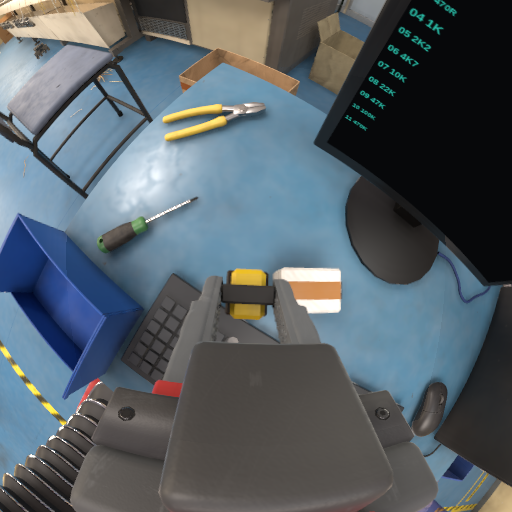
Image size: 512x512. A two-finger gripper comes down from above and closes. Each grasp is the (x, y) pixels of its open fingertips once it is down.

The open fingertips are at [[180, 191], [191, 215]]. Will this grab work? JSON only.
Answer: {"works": false, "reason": "off_balance"}

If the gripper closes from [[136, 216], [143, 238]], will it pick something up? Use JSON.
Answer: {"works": true}

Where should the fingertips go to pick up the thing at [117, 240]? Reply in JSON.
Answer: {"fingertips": [[144, 210], [153, 235]]}

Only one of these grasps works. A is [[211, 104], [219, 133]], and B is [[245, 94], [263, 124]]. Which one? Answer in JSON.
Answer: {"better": "A", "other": "off_balance"}

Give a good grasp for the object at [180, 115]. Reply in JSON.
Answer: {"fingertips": [[208, 103], [221, 135]]}

